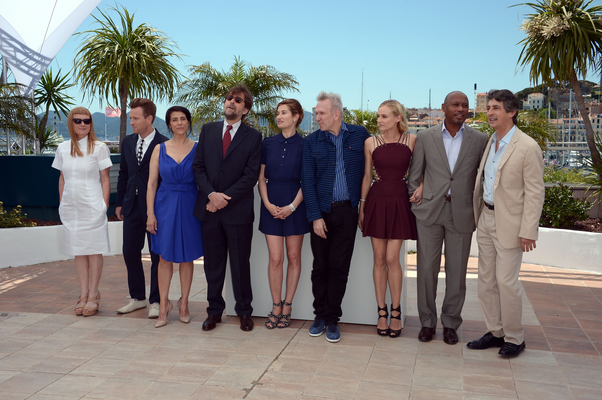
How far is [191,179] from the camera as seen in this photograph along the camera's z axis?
3787 mm

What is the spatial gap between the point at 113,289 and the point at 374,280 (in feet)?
9.52

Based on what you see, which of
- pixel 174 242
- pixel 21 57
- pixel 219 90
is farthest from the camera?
pixel 219 90

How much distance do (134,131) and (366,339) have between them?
2519 mm

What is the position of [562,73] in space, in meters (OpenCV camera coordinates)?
(3.97, -1.92, 7.27)

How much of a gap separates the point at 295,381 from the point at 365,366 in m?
0.50

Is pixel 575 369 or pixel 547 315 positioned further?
pixel 547 315

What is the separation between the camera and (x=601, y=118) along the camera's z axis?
90.3 ft

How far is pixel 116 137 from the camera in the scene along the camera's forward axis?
21719 mm

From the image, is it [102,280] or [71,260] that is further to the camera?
[71,260]

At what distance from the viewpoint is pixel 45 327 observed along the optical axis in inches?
152

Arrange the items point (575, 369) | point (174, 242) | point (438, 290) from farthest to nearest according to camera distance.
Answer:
point (438, 290)
point (174, 242)
point (575, 369)

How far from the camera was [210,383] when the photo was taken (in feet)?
9.32

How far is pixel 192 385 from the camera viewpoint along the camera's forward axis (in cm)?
282

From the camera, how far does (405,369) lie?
3031 millimetres

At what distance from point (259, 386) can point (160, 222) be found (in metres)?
1.60

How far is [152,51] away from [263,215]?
5.88m

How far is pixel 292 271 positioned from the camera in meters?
3.78

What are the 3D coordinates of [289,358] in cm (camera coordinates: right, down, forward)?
(-7, 106, 321)

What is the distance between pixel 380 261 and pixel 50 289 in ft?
11.7

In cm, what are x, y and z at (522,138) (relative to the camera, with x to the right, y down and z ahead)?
(145, -40, 314)

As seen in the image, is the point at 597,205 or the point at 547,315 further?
the point at 597,205

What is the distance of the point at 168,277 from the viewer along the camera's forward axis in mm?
3908
